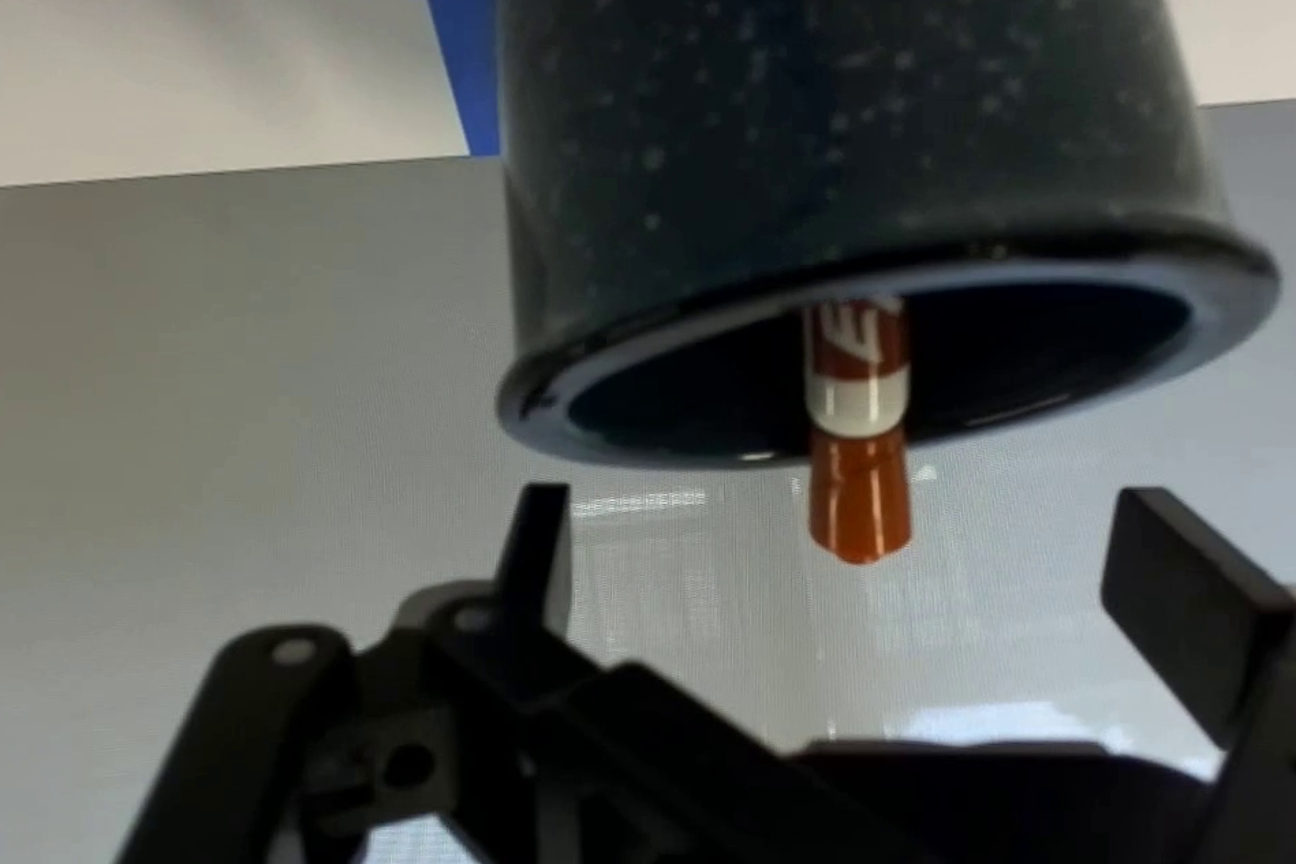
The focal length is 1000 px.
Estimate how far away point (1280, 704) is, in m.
0.093
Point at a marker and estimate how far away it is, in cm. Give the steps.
Pixel: (858, 487)
Edge pixels: (812, 432), (903, 430)
Size in pixels = sqrt((903 - 812)**2 + (432 - 430)**2) = 91 px
Physical size ~ 1.5 cm
Depth = focal length * physical size / size in pixels = 1000 * 1.5 / 91 = 16.5 cm
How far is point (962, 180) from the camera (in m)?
0.094
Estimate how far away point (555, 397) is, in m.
0.128
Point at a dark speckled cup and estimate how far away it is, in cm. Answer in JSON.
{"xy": [858, 93], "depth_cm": 9.9}
